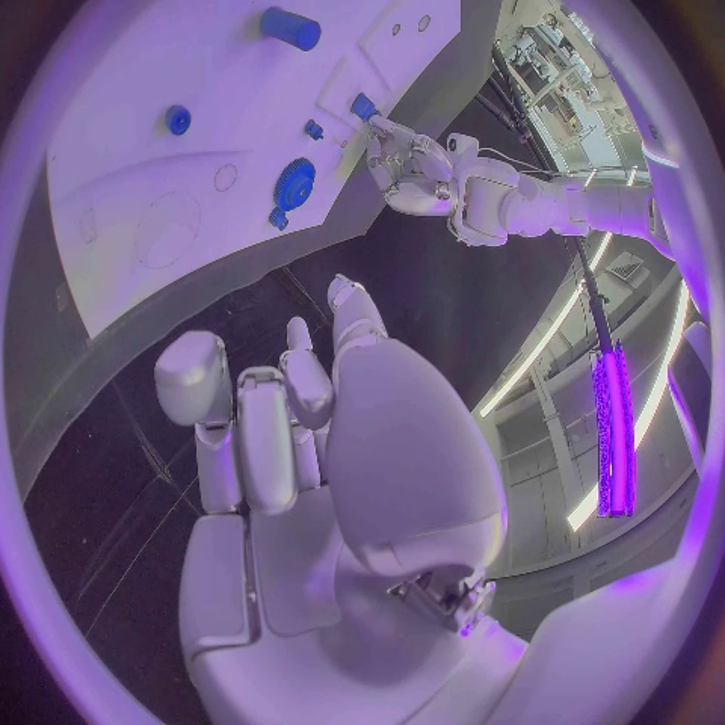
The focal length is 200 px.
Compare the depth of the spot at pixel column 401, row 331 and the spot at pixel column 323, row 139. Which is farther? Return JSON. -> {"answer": "spot at pixel column 401, row 331"}
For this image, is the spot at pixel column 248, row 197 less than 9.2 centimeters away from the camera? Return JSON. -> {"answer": false}
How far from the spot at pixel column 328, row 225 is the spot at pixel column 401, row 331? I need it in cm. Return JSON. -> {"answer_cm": 71.0}
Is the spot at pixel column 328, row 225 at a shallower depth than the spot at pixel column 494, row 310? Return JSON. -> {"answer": true}
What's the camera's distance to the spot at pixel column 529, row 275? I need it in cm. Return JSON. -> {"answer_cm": 79.2}
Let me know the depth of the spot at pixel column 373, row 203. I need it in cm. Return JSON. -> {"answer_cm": 55.6}
